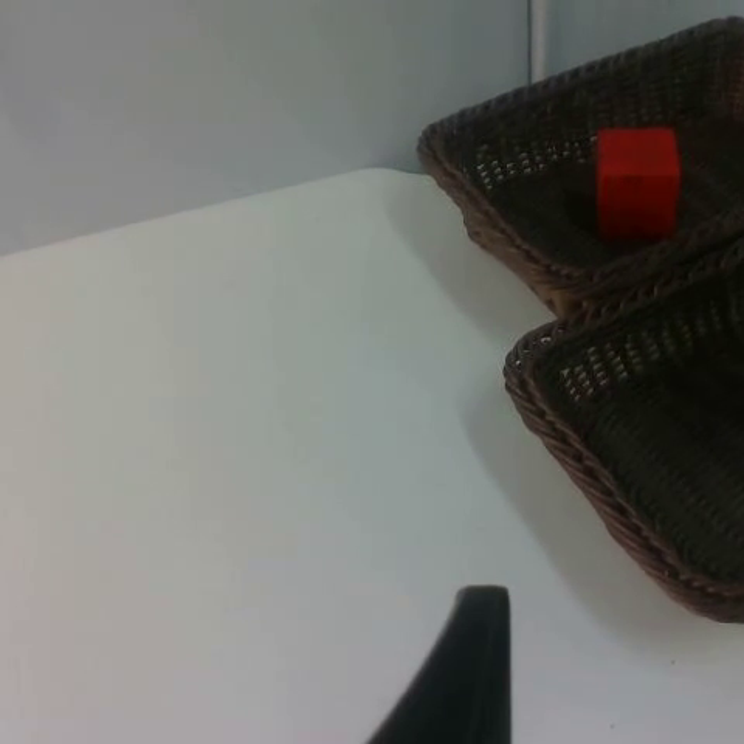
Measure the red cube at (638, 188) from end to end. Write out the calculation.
Real span: about 6.8 cm
Opposite edges: (638, 129), (638, 237)
Span in pixels = 237 - 129 = 108 px
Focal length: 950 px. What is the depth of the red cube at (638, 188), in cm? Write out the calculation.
Depth = focal length * real span / span in pixels = 950 * 6.8 / 108 = 59.8 cm
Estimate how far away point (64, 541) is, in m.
0.508
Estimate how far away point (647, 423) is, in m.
0.530
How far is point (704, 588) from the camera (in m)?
0.409
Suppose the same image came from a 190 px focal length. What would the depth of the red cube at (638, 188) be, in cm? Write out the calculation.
Depth = focal length * real span / span in pixels = 190 * 6.8 / 108 = 12.0 cm
